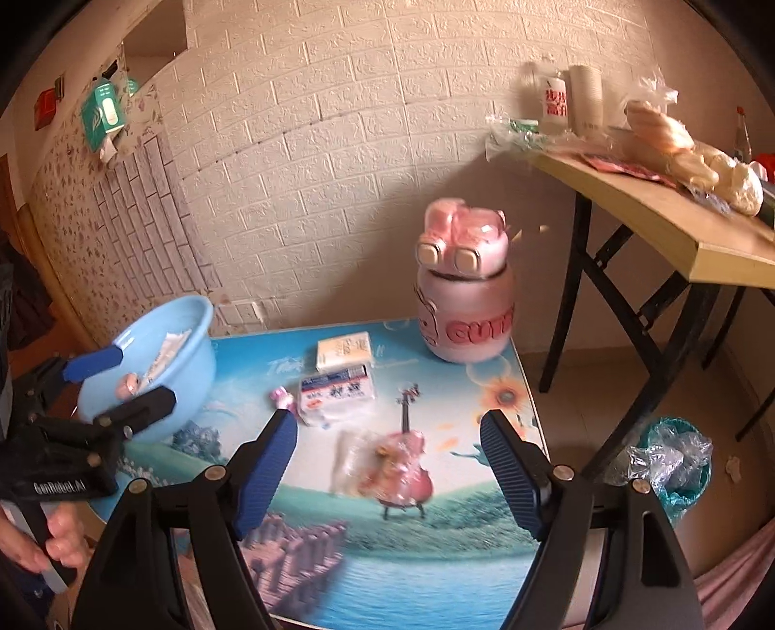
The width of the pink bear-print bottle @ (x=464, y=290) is 9.4 cm.
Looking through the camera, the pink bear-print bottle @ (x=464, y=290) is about 25.7 cm away.
